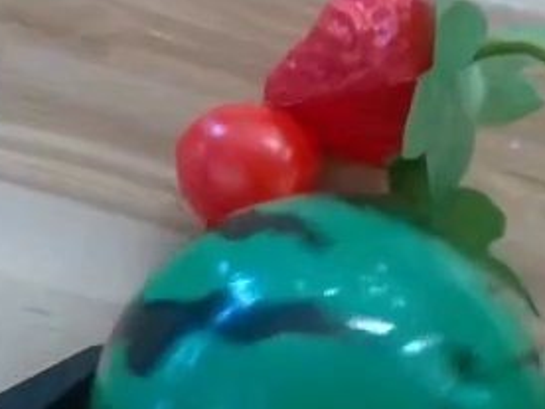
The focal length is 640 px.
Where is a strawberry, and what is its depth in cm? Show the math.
Pixel: (342, 80)
Edges: (316, 22), (411, 99)
Size in pixels = √((411 − 316)² + (99 − 22)²) = 122 px
Actual size ≈ 2.1 cm
Distance from the camera = focal length × actual size ÷ size in pixels = 640 × 2.1 ÷ 122 = 11.0 cm
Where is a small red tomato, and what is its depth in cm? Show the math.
Pixel: (245, 153)
Edges: (179, 179), (306, 134)
Size in pixels = √((306 − 179)² + (179 − 134)²) = 135 px
Actual size ≈ 2.3 cm
Distance from the camera = focal length × actual size ÷ size in pixels = 640 × 2.3 ÷ 135 = 10.9 cm
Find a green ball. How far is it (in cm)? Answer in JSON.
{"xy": [324, 404], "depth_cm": 7.1}
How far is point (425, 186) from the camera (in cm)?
11.3
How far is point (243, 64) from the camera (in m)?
0.126
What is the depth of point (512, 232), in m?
0.126
